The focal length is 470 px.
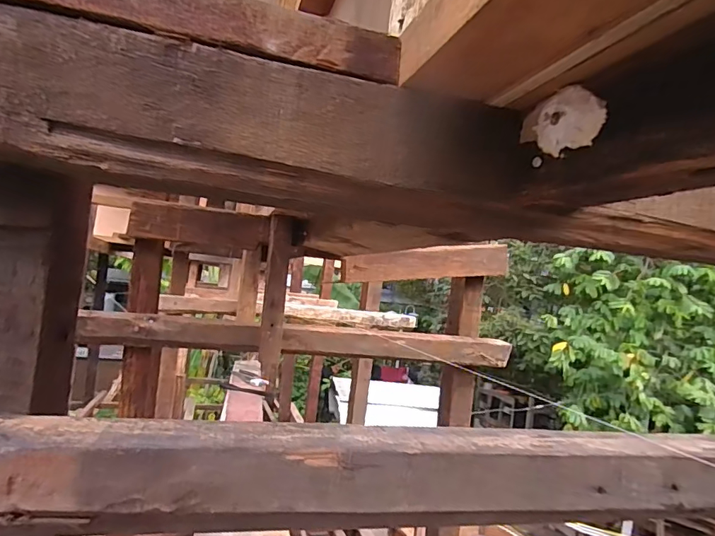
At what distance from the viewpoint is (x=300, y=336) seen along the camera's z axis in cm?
92.9

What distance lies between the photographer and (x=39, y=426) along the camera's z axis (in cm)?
25.2

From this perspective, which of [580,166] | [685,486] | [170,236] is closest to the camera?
[580,166]

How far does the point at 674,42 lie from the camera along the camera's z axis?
20.3cm

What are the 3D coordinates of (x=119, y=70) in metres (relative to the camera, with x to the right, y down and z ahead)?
(-0.122, -0.101, 0.236)

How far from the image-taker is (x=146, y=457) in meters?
0.244

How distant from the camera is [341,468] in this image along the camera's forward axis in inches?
10.67

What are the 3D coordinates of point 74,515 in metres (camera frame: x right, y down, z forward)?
(-0.144, 0.125, 0.238)

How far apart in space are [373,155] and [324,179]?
3.2cm

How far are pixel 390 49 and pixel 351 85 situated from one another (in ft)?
0.125

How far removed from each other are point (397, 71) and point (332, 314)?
143.2 centimetres

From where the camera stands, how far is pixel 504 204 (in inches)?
12.00

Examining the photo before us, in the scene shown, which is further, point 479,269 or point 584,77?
point 479,269

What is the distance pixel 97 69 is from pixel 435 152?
18.9cm

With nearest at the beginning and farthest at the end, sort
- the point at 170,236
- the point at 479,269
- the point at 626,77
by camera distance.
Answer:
the point at 626,77 < the point at 170,236 < the point at 479,269

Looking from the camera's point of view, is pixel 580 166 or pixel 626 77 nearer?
pixel 626 77

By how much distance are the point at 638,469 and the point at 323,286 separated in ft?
7.052

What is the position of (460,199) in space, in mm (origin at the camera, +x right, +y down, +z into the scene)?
(65, -44, 301)

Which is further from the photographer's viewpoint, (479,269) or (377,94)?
(479,269)

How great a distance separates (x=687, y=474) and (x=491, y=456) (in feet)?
0.503

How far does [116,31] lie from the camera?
236 mm

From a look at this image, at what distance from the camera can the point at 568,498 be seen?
0.310m

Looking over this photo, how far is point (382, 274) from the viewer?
3.300ft
